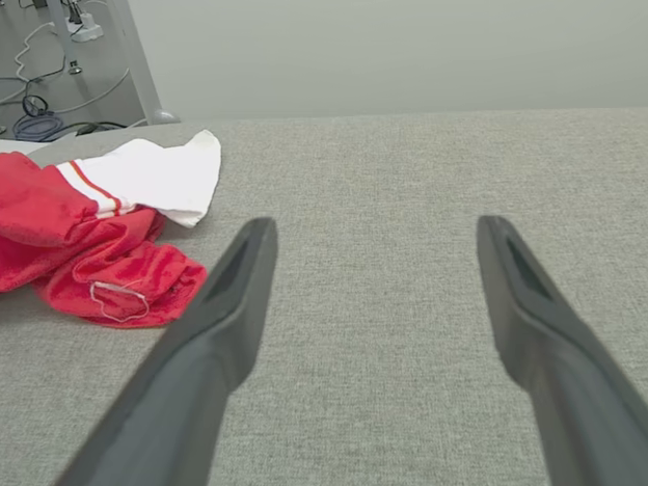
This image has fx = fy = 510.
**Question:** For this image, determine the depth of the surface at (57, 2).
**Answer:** It's roughly 135.6 centimeters from the lens.

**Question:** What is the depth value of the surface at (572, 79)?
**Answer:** The camera is 62.4 centimeters from the surface at (572, 79).

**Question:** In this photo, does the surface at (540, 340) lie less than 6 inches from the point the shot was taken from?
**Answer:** Yes.

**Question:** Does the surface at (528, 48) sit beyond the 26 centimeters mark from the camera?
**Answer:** Yes.

